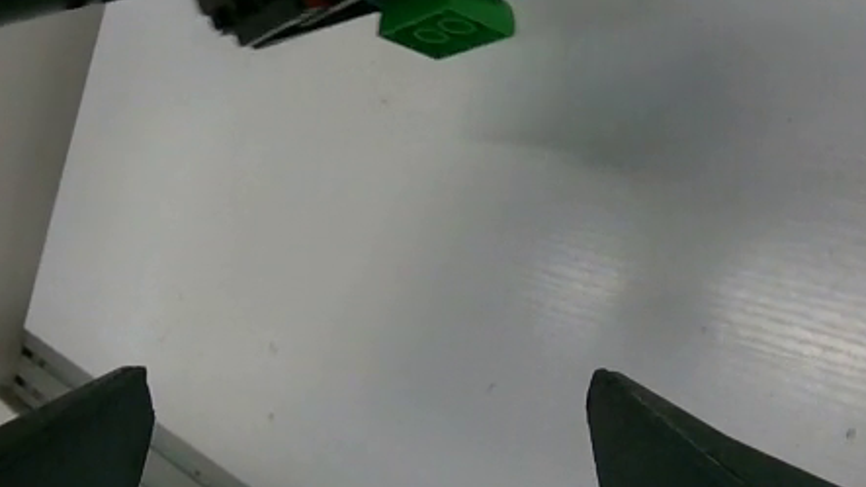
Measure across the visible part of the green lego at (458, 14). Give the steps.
True size ≈ 4.7 cm
Opposite edges: (380, 34), (505, 3)
Size in the image = √((505 - 380)² + (34 - 3)²) = 129 px
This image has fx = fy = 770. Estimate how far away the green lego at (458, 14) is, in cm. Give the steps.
Distance from the camera = focal length × true size / size in the image = 770 × 4.7 / 129 = 28.1 cm
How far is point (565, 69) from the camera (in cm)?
35.0
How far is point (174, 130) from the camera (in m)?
0.596
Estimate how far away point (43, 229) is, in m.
0.780
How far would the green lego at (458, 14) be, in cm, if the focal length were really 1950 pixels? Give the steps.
Distance from the camera = focal length × true size / size in the image = 1950 × 4.7 / 129 = 71.0 cm
